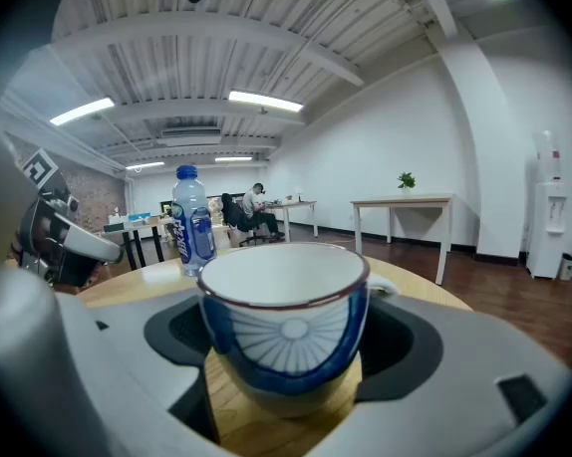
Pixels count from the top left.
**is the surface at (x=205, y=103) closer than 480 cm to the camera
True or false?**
true

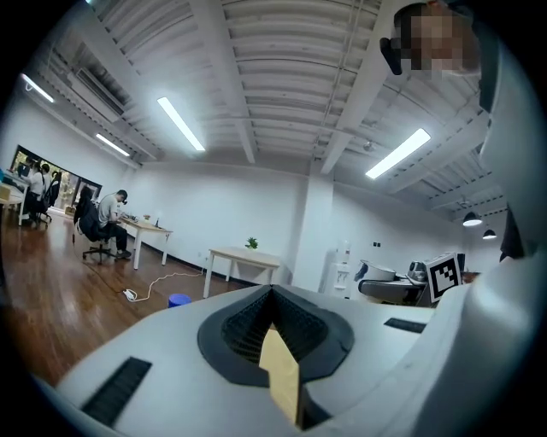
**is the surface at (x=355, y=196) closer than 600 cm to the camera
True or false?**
true

